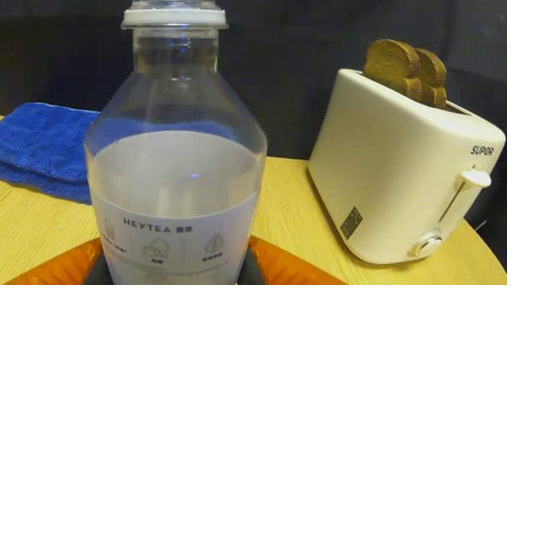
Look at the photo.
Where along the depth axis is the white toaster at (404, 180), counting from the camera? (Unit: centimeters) 20.1 cm
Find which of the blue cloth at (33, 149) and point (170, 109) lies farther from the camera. the blue cloth at (33, 149)
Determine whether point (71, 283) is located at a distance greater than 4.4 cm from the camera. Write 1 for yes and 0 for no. 1
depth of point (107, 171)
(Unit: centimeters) 7.1 cm
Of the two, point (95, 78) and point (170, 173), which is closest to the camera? point (170, 173)
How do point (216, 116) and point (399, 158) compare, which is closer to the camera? point (216, 116)
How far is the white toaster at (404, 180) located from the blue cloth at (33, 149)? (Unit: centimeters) 34.4 cm
